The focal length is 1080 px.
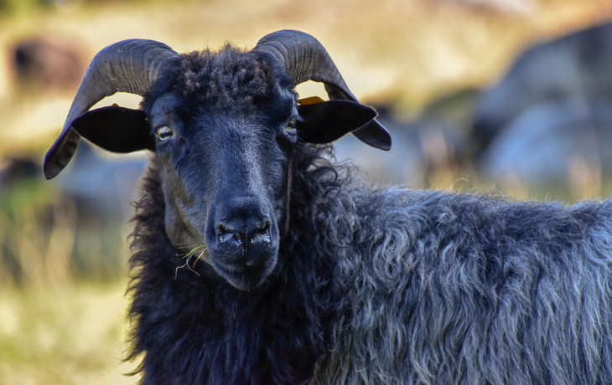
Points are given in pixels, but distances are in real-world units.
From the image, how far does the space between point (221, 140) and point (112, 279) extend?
9.63 meters

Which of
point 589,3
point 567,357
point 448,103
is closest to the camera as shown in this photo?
point 567,357

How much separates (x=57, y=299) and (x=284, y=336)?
25.6 ft

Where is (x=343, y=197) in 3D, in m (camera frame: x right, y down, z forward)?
(0.26, 0.04, 7.62)

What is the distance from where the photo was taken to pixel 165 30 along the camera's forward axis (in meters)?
46.5

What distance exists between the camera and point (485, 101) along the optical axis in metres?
30.4

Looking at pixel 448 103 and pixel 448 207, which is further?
pixel 448 103

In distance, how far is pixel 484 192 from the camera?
8.15 meters

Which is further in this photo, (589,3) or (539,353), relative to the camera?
(589,3)

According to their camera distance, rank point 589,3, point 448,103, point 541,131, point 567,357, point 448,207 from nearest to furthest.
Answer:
point 567,357, point 448,207, point 541,131, point 448,103, point 589,3

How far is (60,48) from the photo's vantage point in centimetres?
4391

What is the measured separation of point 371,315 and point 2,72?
38.1 metres

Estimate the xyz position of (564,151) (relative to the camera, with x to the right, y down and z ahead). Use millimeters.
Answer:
(5466, -877, 22859)

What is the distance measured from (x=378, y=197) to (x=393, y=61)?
35854 millimetres

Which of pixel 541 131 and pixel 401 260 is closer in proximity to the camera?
pixel 401 260

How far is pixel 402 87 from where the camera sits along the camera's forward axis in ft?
134

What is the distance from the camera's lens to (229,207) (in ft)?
18.9

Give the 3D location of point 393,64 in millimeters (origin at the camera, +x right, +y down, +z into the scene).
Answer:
(3488, -5090, 43062)

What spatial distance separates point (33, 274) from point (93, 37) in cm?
3385

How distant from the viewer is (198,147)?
6.45 meters

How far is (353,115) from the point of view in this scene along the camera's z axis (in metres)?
7.48

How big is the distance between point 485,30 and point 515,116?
59.4 ft

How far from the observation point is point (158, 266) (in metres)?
7.29
